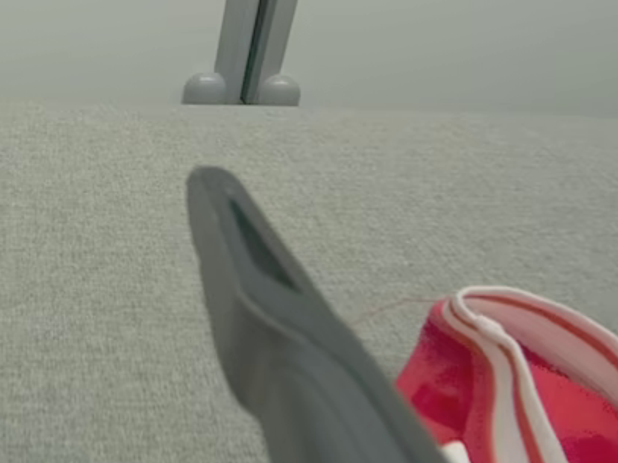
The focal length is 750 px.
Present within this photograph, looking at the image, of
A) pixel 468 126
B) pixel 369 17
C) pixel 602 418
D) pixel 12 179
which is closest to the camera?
pixel 602 418

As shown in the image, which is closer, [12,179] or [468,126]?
[12,179]

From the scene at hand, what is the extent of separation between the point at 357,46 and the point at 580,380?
1.753 ft

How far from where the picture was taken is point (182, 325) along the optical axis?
0.840 ft

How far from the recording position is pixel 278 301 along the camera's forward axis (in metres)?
0.08

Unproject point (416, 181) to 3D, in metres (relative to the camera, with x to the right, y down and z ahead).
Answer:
(0.046, -0.023, 0.368)

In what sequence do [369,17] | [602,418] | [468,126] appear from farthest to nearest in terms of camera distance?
1. [369,17]
2. [468,126]
3. [602,418]

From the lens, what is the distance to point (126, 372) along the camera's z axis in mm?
236

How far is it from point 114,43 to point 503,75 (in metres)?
0.38

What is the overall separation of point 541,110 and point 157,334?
649mm

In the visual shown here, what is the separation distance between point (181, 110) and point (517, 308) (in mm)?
208

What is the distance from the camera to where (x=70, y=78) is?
2.207 ft

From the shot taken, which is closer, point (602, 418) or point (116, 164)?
point (602, 418)

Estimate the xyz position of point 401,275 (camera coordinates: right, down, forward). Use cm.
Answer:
(3.2, 1.6, 30.3)

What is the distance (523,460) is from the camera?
211 millimetres

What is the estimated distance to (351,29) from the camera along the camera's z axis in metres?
0.72

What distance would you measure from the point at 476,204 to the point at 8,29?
45.8cm

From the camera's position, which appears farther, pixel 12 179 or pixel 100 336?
pixel 12 179

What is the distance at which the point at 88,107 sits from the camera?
378 millimetres

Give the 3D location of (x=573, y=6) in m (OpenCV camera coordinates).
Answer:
(0.233, -0.207, 0.760)

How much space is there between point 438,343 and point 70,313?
11.4 cm

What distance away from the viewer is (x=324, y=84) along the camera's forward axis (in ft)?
2.47

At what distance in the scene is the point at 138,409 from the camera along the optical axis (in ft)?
0.74
